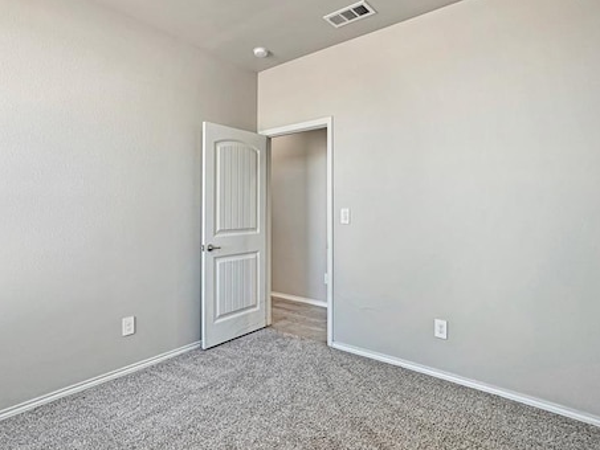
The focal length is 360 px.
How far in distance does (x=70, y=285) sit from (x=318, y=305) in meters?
2.92

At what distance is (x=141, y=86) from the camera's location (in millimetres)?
2592

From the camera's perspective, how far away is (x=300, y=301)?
4.74 m

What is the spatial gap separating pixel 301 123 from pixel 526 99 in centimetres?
174

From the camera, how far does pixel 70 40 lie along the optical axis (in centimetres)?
220

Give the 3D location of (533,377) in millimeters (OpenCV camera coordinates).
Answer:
(1376, 901, 2243)

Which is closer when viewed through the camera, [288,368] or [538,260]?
[538,260]

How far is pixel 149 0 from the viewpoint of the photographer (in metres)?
2.30

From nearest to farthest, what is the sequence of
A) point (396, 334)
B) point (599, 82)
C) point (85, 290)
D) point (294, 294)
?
point (599, 82) → point (85, 290) → point (396, 334) → point (294, 294)

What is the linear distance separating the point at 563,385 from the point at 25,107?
3501mm

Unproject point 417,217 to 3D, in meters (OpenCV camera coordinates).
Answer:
(0.85, -0.06, 2.65)

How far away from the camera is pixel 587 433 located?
1.98 m

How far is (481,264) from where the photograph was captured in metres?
2.40

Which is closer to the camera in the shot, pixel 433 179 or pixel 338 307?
pixel 433 179

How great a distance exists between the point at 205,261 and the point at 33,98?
5.35 feet

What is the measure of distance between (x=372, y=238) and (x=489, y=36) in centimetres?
158

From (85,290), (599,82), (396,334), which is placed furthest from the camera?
(396,334)

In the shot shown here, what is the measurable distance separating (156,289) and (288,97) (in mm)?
2076

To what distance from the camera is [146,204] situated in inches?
105

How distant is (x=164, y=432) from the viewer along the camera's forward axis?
191cm

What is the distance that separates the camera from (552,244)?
2.15 m

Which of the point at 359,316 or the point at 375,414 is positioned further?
the point at 359,316

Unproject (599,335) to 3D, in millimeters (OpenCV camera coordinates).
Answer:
(1604, 588, 2038)
